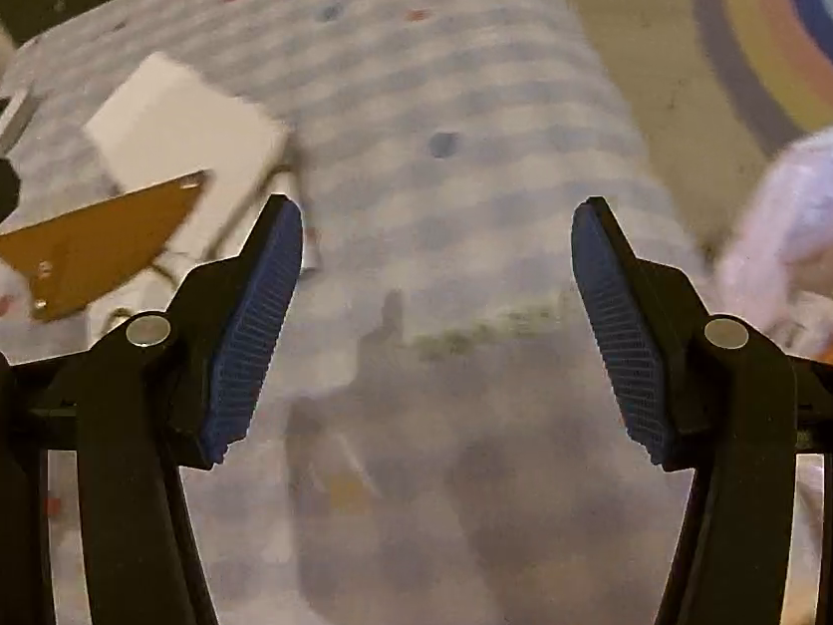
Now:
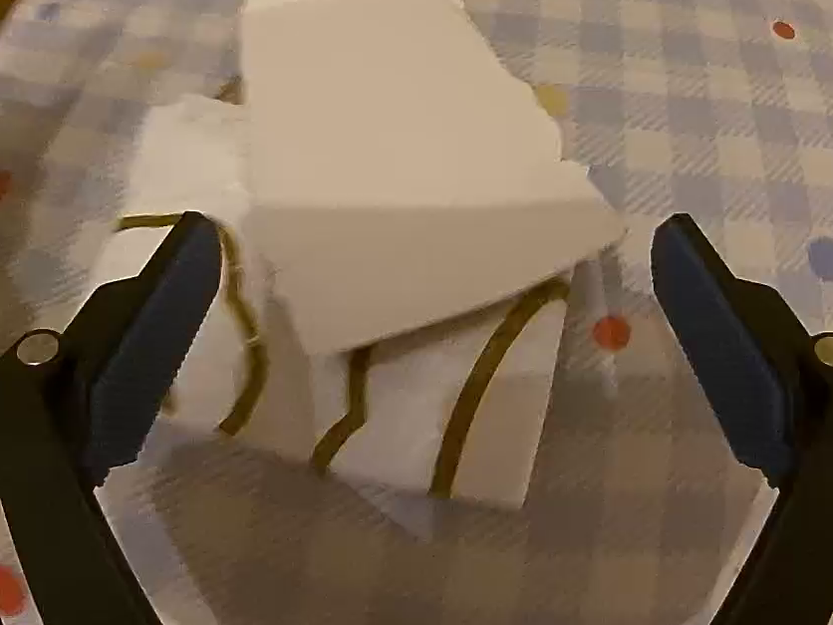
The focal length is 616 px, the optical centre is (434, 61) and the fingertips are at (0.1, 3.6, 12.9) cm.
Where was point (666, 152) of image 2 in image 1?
[334, 126]
